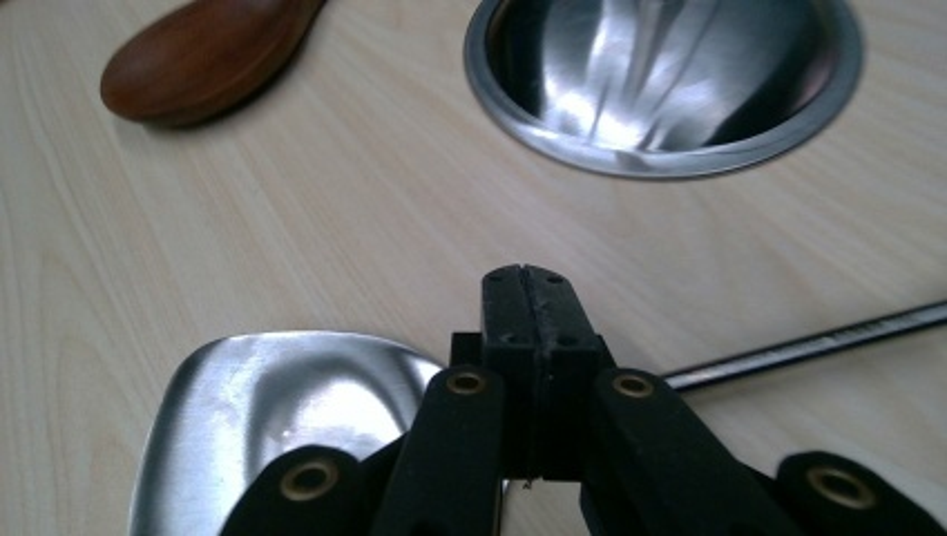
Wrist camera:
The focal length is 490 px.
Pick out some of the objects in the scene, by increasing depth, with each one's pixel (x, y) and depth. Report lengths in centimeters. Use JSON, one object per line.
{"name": "stainless steel bowl", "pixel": [237, 405], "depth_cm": 13.9}
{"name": "stainless steel bowl", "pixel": [624, 88], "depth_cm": 17.6}
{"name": "brown wooden spoon", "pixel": [202, 59], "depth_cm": 20.1}

